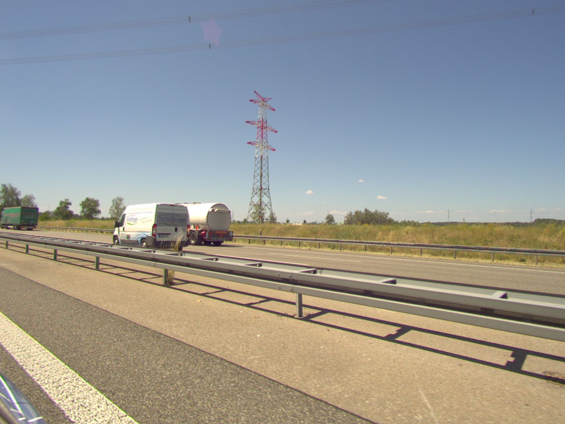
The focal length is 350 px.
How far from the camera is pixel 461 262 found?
17.4m

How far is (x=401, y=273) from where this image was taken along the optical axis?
11562 mm

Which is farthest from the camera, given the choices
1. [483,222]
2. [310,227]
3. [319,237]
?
[310,227]

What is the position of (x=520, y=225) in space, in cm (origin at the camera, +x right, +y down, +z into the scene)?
(1651, 92, 2429)

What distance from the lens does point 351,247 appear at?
2733 cm

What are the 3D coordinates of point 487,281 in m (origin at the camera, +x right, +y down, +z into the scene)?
(5.76, 1.90, 9.87)

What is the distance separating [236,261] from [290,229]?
21331mm

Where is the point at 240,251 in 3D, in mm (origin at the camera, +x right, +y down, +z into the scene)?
(-2523, 2322, 21482)

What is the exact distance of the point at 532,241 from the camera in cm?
2106

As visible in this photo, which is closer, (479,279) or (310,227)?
(479,279)

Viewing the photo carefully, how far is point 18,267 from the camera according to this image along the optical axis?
10.9 metres

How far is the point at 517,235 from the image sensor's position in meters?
22.1

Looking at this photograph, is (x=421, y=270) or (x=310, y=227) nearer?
(x=421, y=270)

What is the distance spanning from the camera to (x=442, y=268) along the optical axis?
14215 mm

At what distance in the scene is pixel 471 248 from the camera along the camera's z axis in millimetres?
19965

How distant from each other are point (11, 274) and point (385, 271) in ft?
35.2

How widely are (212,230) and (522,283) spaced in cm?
1174

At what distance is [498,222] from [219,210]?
18.9 metres

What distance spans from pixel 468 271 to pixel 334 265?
4.98 m

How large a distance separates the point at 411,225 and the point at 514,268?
1417 centimetres

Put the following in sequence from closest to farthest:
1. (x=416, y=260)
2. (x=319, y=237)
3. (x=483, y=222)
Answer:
(x=416, y=260) < (x=483, y=222) < (x=319, y=237)

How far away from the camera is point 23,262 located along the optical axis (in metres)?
12.1

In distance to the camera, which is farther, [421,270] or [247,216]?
[247,216]
